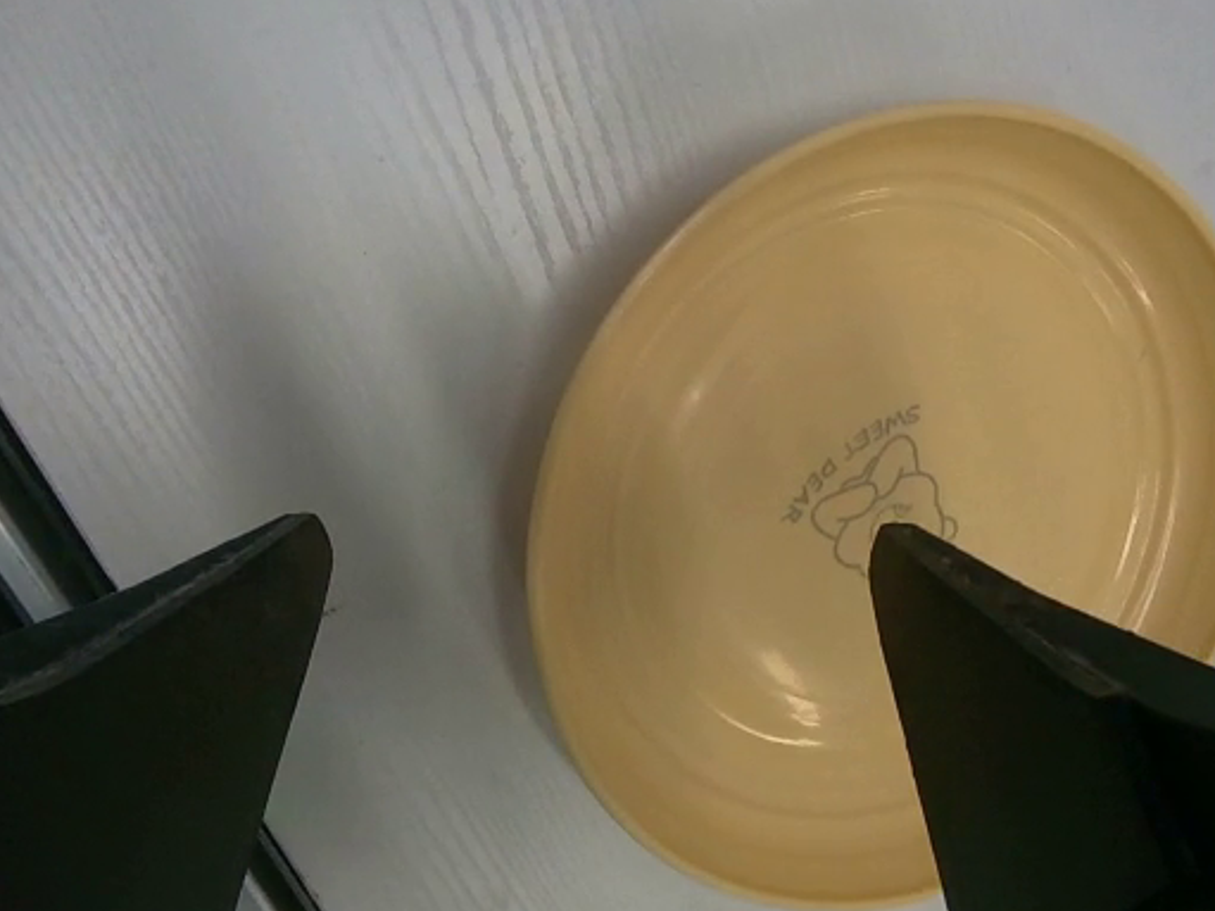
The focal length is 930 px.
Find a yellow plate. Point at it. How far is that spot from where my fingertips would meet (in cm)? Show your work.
Where the fingertips would meet: pixel (597, 539), depth ≈ 14.9 cm
Yellow plate: pixel (957, 322), depth ≈ 23.0 cm
Ahead = object depth - fingertip depth = 23.0 - 14.9 = 8.1 cm
Right of the fingertips ≈ 8.6 cm
Down from the fingertips ≈ -4.4 cm
Straight-line distance = √(ahead² + right² + down²) = √(8.1² + 8.6² + (-4.4)²) = 12.6 cm
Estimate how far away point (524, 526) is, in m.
0.21
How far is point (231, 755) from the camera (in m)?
0.12
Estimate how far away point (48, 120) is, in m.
0.17
